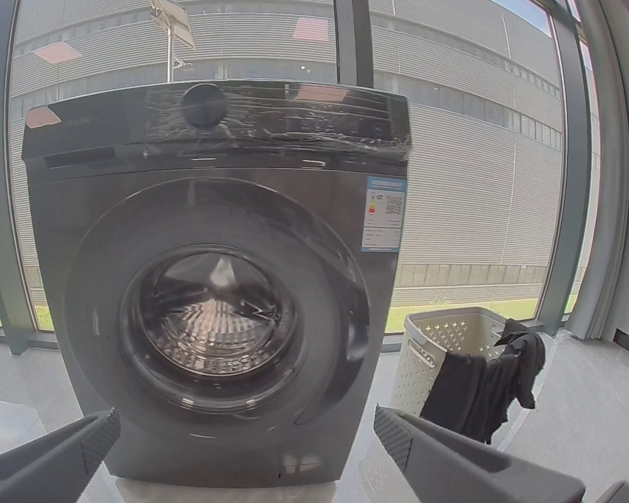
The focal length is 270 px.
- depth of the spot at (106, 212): 31 cm
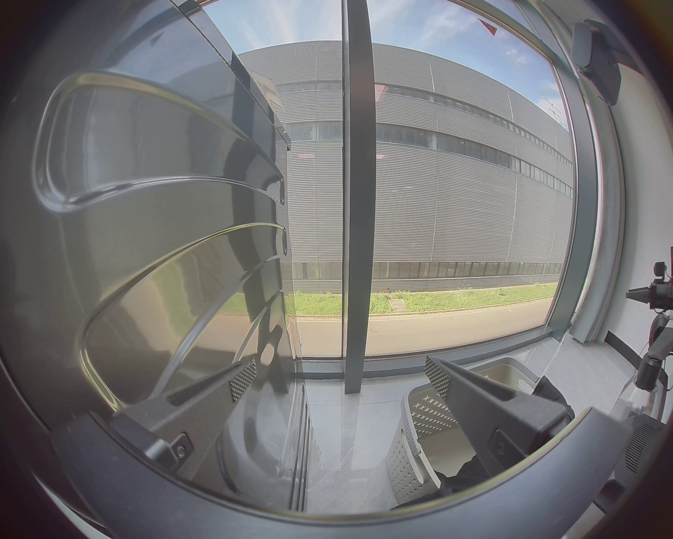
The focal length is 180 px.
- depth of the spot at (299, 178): 53 cm
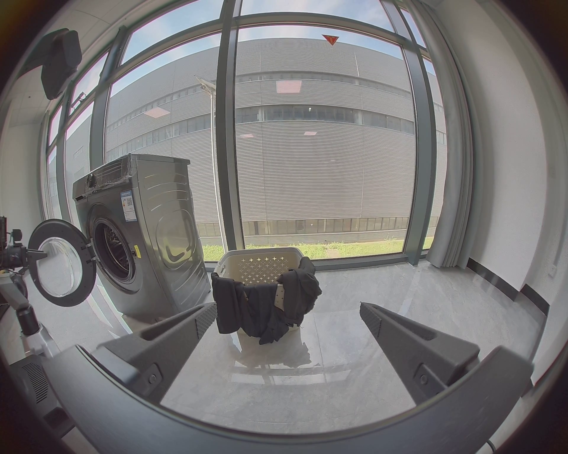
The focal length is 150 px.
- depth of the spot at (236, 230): 101 cm
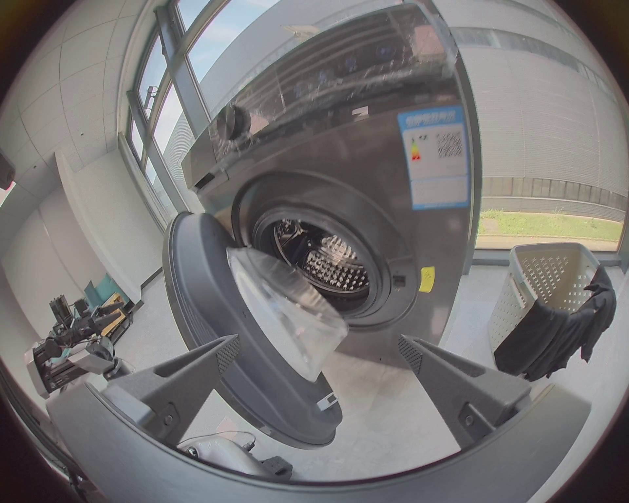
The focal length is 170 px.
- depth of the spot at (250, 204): 33 cm
